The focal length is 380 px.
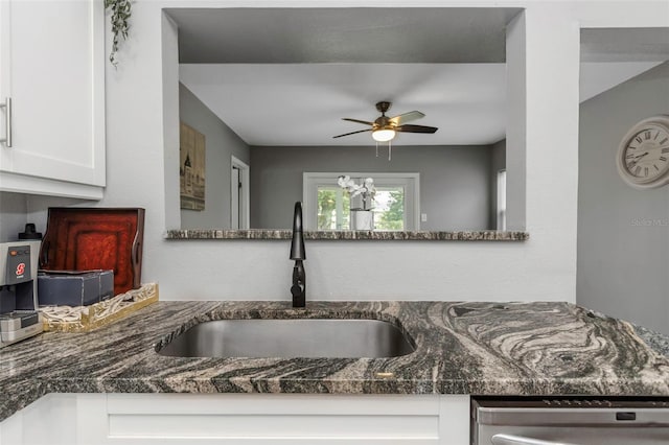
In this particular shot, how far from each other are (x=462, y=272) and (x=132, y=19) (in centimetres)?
148

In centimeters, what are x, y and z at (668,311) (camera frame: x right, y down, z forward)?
(246, 66, 276)

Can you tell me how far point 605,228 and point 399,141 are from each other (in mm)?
3070

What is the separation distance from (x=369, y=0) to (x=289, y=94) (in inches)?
92.6

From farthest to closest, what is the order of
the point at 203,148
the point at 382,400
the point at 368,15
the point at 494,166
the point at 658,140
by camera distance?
the point at 494,166
the point at 203,148
the point at 658,140
the point at 368,15
the point at 382,400

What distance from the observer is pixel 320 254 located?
4.49 ft

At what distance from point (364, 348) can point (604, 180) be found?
326 centimetres

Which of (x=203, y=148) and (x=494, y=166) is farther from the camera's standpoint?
(x=494, y=166)

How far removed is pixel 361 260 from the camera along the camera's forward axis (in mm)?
1363

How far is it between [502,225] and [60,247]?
229 inches

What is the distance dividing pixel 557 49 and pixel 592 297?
3.03m

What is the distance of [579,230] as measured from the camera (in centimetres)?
366

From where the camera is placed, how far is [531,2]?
132 centimetres

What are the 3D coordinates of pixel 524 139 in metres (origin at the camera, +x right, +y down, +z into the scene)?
(0.68, -0.30, 1.34)

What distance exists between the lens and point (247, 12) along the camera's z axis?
1.35 m

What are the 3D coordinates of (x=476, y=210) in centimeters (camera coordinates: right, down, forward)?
(232, -20, 616)

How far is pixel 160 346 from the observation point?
924 millimetres

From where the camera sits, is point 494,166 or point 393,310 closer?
point 393,310

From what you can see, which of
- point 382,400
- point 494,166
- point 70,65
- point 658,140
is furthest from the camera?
point 494,166

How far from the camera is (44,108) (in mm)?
1028

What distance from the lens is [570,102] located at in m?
1.32

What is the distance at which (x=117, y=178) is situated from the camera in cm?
134

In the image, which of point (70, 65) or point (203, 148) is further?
point (203, 148)
